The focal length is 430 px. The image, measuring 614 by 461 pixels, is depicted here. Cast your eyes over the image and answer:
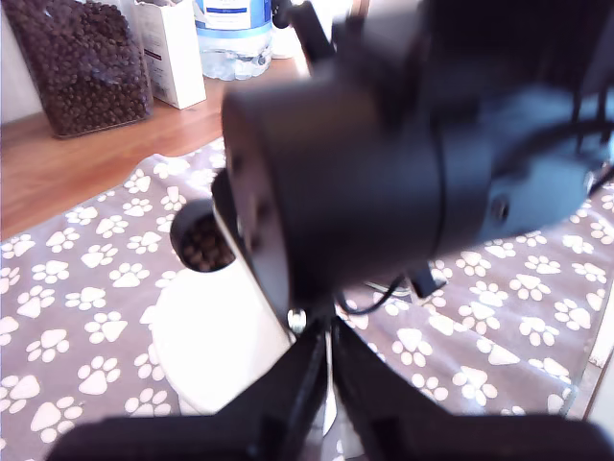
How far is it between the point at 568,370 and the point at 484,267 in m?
0.119

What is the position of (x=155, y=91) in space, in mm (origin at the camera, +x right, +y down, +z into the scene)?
(-248, -227, 687)

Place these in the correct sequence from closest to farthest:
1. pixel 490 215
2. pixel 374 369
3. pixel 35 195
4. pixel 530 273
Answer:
pixel 374 369 → pixel 490 215 → pixel 530 273 → pixel 35 195

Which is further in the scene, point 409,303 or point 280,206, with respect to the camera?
point 409,303

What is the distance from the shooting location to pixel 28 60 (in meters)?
0.528

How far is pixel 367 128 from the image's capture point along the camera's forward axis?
0.336 feet

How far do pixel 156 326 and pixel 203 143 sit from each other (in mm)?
391

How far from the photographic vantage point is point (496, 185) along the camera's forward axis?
117 millimetres

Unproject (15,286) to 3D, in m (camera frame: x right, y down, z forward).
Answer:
(-0.270, 0.046, 0.396)

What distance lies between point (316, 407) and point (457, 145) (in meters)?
0.072

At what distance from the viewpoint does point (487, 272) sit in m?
0.431

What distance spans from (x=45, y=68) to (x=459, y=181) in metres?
0.593

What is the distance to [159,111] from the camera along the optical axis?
667 mm

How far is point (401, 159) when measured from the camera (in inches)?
4.04

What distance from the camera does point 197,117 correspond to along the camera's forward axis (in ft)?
2.168

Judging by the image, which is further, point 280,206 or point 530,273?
point 530,273

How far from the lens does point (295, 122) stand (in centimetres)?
10.1

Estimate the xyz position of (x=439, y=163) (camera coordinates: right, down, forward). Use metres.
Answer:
(0.031, -0.018, 0.105)

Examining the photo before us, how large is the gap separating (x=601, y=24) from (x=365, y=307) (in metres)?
0.301

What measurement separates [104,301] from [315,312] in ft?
1.075

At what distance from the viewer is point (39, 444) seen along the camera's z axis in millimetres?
294

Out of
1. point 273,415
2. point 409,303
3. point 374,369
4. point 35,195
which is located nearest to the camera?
point 273,415
